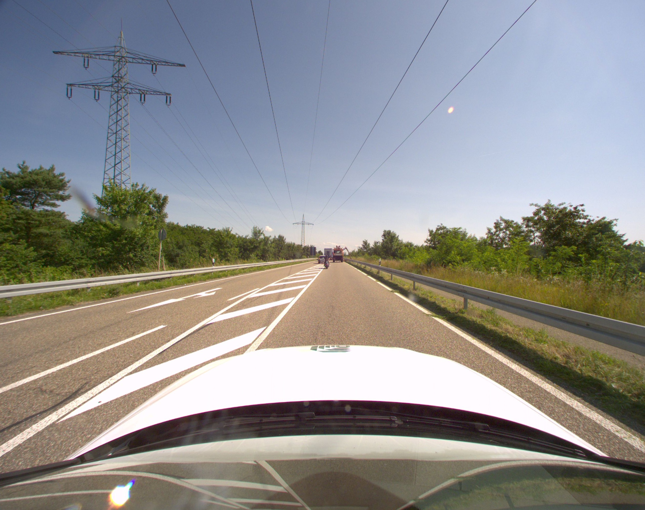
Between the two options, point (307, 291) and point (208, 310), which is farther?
point (307, 291)

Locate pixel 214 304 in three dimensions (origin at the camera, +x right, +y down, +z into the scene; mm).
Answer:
(-3560, 1584, 7652)

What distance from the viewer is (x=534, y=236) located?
2061cm

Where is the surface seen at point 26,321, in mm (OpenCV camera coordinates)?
(-7083, 1591, 5699)

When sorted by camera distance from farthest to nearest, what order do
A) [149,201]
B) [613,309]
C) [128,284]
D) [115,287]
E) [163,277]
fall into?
[149,201], [163,277], [128,284], [115,287], [613,309]

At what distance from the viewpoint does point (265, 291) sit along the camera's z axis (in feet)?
33.4

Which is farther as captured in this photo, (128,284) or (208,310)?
(128,284)

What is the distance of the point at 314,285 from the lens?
12.4 meters

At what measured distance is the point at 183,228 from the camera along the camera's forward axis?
258 feet

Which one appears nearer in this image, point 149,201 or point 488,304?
point 488,304

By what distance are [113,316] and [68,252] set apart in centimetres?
2521

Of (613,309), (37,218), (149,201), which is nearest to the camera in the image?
(613,309)

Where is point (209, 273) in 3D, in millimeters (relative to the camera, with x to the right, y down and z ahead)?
(-7857, 1327, 16205)

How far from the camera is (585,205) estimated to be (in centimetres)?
1478

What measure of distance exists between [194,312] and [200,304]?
1024mm

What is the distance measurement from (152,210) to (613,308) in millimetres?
24347

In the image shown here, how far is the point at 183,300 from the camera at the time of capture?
8.35m

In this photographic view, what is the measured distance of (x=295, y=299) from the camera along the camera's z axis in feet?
27.5

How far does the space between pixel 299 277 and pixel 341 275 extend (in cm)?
370

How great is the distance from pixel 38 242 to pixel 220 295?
32.2 metres

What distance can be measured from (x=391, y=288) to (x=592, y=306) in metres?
6.07

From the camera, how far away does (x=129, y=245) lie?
1447 centimetres

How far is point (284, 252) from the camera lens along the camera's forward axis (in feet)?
221
